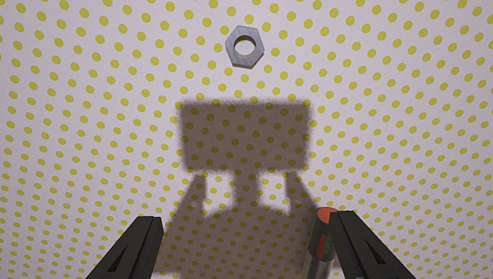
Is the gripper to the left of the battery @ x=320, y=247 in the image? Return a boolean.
true
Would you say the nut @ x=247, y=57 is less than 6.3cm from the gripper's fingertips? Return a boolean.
false
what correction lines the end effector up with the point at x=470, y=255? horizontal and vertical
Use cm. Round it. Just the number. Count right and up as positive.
19, -14
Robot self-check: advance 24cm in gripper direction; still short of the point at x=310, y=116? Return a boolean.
false
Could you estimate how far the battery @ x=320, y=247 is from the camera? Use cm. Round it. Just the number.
22
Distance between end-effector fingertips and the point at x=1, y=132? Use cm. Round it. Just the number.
19
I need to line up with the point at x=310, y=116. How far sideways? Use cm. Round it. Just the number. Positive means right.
4
